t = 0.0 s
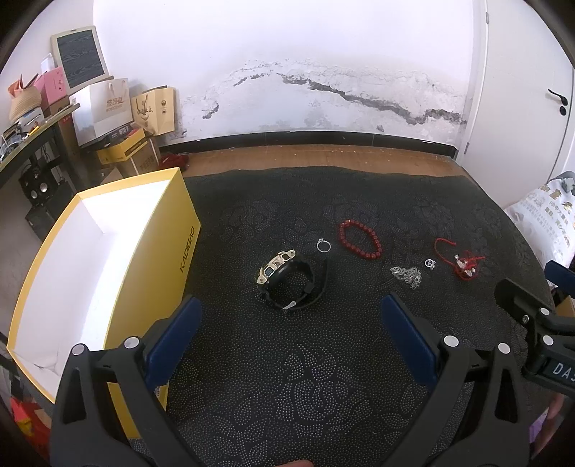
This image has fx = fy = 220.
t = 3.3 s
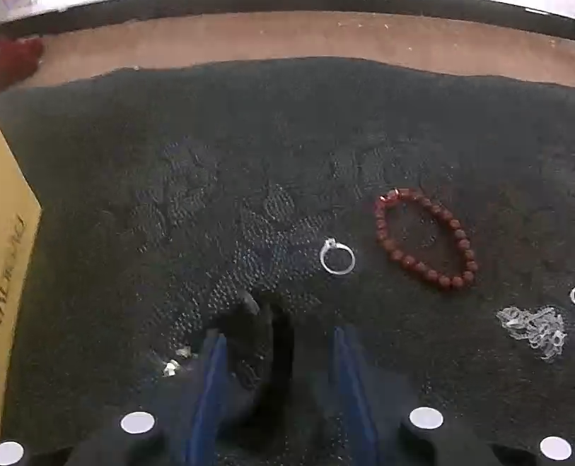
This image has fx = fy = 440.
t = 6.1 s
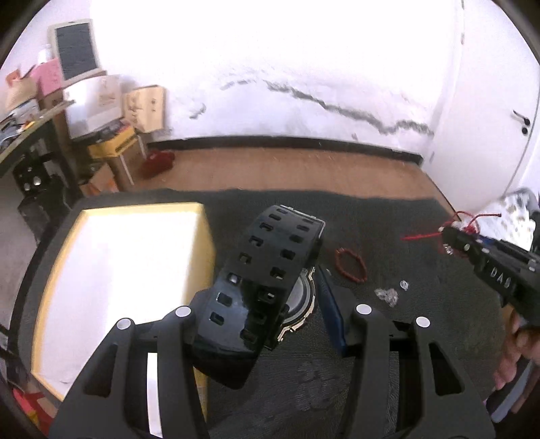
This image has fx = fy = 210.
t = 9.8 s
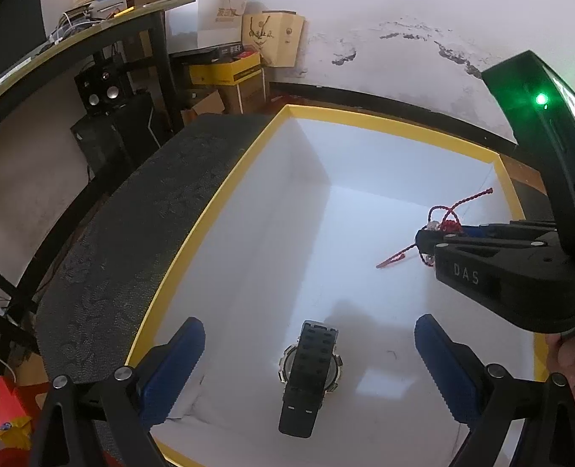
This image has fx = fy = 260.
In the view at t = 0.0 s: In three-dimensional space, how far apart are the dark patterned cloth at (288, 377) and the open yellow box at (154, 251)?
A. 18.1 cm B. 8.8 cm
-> A. 18.1 cm
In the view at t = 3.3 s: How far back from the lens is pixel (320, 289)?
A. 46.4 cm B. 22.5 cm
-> B. 22.5 cm
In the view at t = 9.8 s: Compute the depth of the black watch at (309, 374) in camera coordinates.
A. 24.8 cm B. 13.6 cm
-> B. 13.6 cm
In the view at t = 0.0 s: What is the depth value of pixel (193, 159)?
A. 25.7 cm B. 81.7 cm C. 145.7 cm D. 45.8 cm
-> C. 145.7 cm
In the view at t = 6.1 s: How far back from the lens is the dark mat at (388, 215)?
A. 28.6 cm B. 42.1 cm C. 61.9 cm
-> B. 42.1 cm
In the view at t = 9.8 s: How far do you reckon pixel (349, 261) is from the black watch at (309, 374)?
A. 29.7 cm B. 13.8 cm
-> B. 13.8 cm
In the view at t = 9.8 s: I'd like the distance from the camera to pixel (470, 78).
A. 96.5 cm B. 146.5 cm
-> A. 96.5 cm
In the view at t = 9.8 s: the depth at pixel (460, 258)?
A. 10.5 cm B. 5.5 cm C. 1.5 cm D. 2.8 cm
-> A. 10.5 cm
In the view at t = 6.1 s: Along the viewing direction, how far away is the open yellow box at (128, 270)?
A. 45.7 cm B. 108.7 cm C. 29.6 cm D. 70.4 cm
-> C. 29.6 cm
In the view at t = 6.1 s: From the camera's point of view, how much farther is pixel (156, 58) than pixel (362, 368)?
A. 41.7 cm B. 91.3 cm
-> B. 91.3 cm
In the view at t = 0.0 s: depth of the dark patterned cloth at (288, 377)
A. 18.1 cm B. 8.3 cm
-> A. 18.1 cm
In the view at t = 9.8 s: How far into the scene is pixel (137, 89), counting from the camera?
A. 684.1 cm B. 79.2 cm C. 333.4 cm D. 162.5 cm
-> B. 79.2 cm
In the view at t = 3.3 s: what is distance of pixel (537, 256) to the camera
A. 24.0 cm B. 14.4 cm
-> A. 24.0 cm
